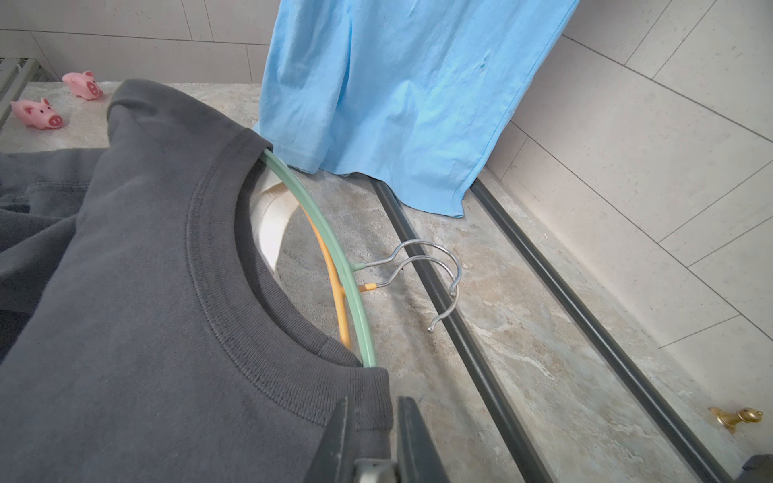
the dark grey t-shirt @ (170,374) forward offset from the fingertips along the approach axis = 1.9 cm
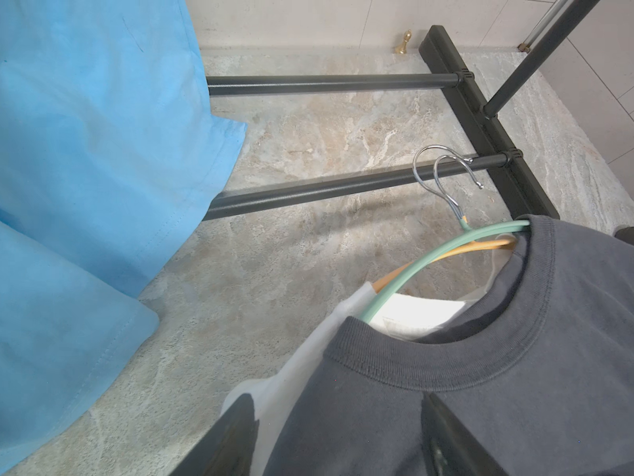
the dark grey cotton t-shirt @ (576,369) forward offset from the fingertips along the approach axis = 6.3 cm
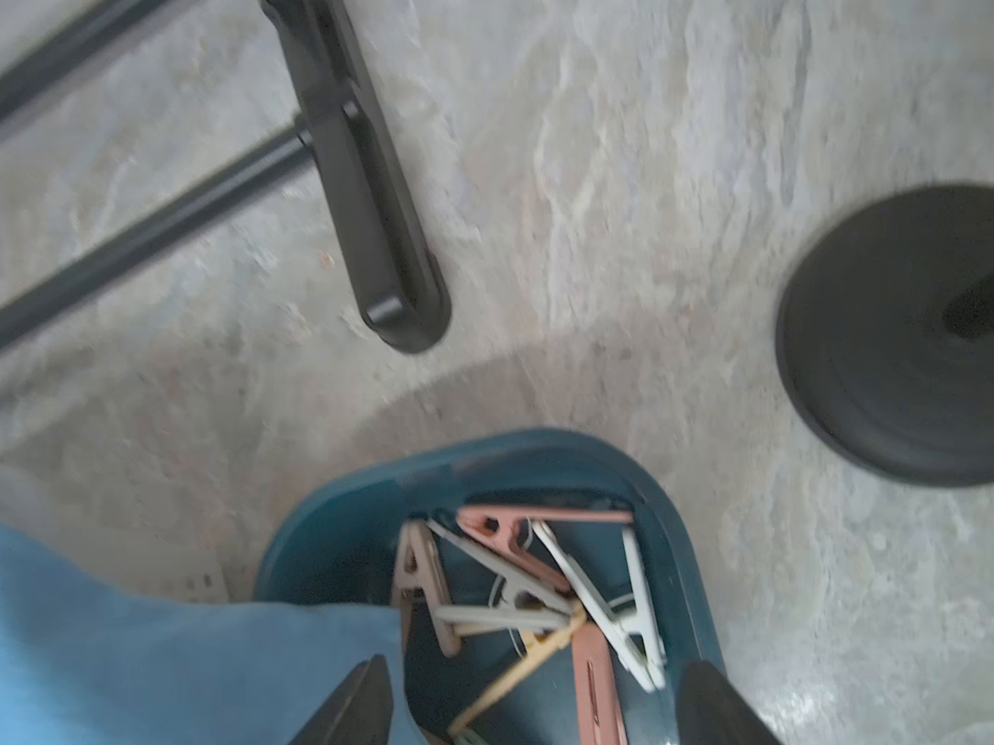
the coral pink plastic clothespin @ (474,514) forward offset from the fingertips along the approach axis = 11.0 cm
